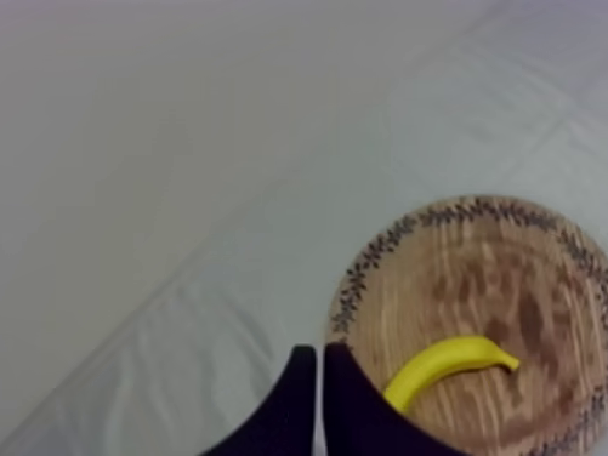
From where this photo was taken, how far away is the surface at (266, 375)?
[A] 37 centimeters
[B] 53 centimeters
B
Which is closest to the camera between the surface at (522, 146) and the banana near (448, 366)?
[A] the banana near (448, 366)
[B] the surface at (522, 146)
A
the surface at (563, 425) or the surface at (240, 279) nearer to camera
[A] the surface at (563, 425)
[B] the surface at (240, 279)
A
Would you say the surface at (157, 371) sits under 80 centimeters away from the camera?
[A] Yes
[B] No
A
I'd like the distance from the camera to the surface at (507, 336).
[A] 15 centimeters
[B] 26 centimeters
[C] 45 centimeters
[D] 79 centimeters
C
How far off is the surface at (157, 371) from the banana near (448, 366)?
[A] 66 centimeters
[B] 37 centimeters
B
Let me know the depth of the surface at (416, 391).
[A] 18 centimeters
[B] 45 centimeters
[C] 28 centimeters
[D] 11 centimeters
B
